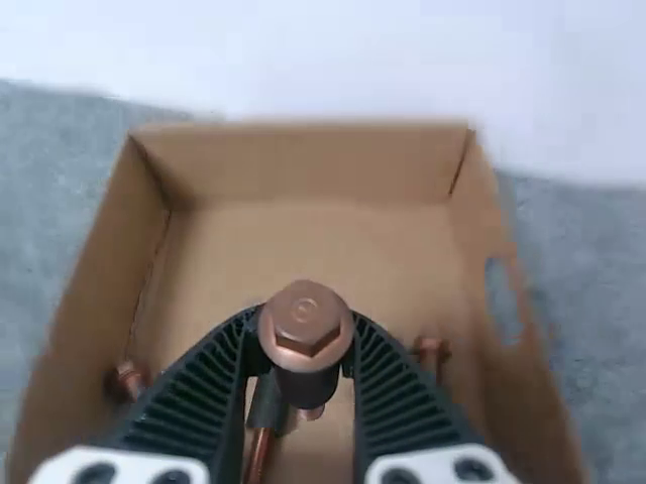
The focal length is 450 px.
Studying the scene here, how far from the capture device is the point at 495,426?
0.216m

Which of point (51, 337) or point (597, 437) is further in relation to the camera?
point (597, 437)

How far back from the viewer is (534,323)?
19.1 centimetres

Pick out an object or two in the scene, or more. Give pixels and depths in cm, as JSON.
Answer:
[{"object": "copper bolt", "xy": [305, 325], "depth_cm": 10.8}, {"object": "box", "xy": [304, 162], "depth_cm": 27.5}]

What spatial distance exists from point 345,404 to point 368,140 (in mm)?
146

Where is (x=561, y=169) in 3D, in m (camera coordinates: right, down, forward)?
(0.157, -0.050, 0.314)

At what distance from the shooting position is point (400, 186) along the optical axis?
289 mm

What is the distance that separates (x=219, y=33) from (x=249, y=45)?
0.020 m

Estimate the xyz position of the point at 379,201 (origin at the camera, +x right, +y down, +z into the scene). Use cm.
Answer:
(3.1, -2.7, 30.1)

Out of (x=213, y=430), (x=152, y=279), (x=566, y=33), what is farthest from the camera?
(x=152, y=279)

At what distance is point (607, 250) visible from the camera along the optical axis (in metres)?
0.295

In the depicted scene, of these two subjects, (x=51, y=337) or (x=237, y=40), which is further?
(x=237, y=40)

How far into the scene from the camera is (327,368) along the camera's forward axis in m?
0.109

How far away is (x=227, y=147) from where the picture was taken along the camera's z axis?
26.4 centimetres

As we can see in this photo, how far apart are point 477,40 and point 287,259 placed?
16.9cm

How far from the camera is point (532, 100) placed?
0.278 meters

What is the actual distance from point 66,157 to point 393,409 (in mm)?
345

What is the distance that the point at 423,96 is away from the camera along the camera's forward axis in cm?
29.4
